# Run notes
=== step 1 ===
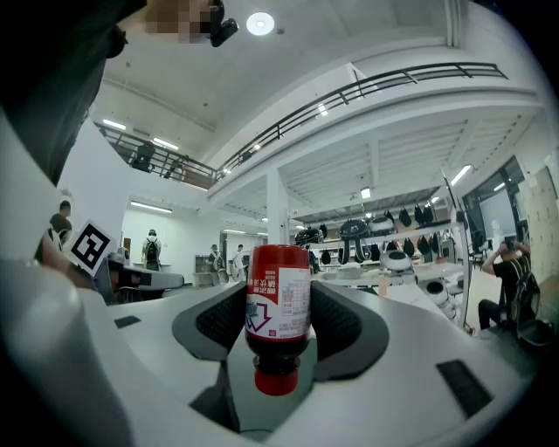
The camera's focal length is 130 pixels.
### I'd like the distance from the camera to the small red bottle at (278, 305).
0.07 m

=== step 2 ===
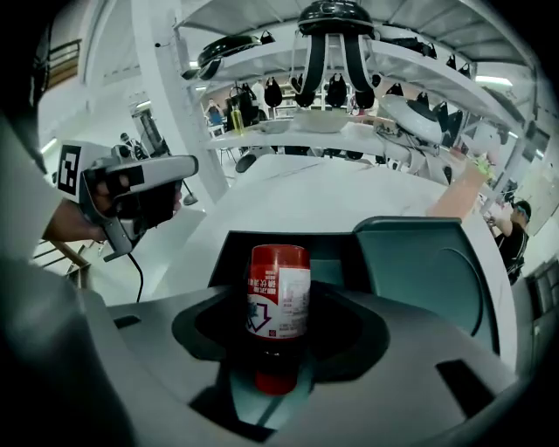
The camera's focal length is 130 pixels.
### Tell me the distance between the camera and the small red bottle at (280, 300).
0.07 m

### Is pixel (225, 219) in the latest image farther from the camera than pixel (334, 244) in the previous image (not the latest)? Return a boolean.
false

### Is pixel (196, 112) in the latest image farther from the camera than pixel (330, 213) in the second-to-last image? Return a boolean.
false

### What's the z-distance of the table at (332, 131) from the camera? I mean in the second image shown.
0.53 m

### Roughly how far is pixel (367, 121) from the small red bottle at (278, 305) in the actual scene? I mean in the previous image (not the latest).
1.92 m

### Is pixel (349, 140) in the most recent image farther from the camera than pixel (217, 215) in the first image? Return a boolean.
false

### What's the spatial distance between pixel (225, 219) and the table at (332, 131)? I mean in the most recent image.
0.62 m

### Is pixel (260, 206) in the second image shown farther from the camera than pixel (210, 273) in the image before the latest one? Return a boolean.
false

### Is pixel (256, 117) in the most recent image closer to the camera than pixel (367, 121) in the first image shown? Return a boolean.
true

